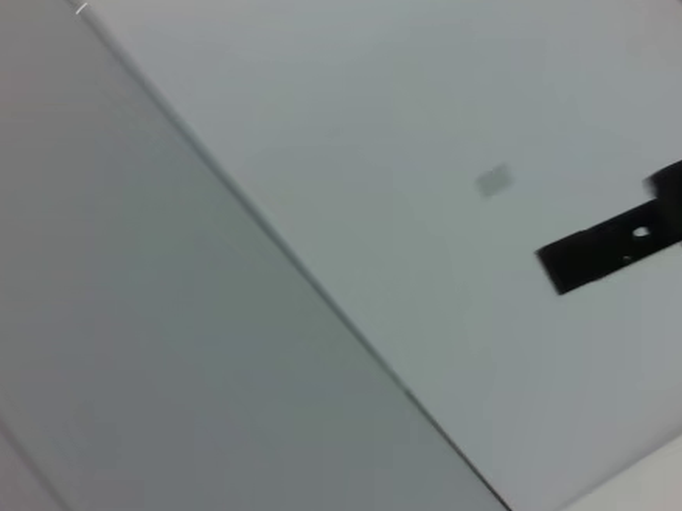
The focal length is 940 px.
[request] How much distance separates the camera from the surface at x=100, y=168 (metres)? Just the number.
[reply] 0.735
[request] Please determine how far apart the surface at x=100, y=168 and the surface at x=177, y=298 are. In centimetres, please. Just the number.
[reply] 12.3
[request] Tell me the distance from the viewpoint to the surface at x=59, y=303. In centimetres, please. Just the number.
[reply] 64.0
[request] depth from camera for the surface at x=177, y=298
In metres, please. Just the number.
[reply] 0.715
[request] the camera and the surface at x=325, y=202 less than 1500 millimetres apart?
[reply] Yes.
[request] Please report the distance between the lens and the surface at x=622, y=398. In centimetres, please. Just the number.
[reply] 77.1
